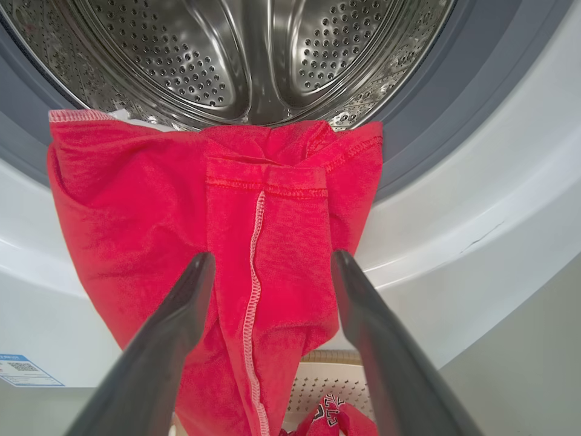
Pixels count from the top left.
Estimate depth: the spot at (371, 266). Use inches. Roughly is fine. 10 inches
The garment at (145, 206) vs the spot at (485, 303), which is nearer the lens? The garment at (145, 206)
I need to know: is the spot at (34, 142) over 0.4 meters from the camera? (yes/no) No
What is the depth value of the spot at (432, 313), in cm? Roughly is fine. 27 centimeters
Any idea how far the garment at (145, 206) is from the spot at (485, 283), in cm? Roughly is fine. 26 centimeters
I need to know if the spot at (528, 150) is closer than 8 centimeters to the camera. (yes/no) No
